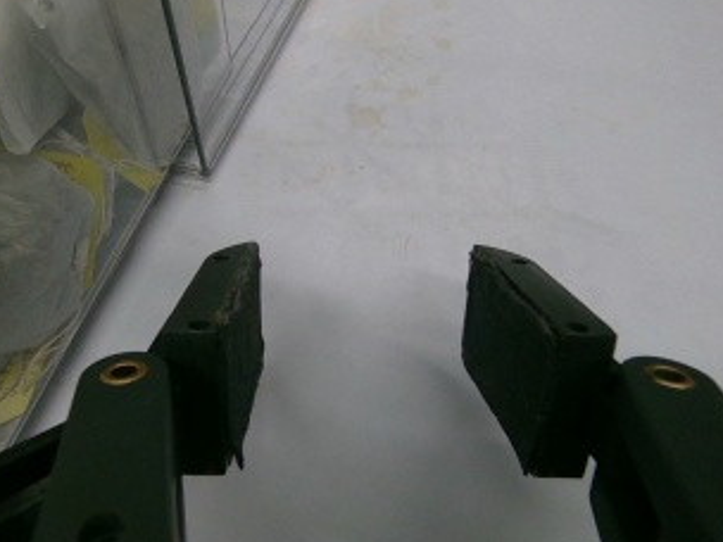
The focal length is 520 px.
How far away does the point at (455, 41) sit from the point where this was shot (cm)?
18.9

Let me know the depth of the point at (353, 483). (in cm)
10.3

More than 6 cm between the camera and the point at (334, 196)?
yes

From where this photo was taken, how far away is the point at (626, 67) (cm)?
18.6

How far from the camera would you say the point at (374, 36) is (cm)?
18.9

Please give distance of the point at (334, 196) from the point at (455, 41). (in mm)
87

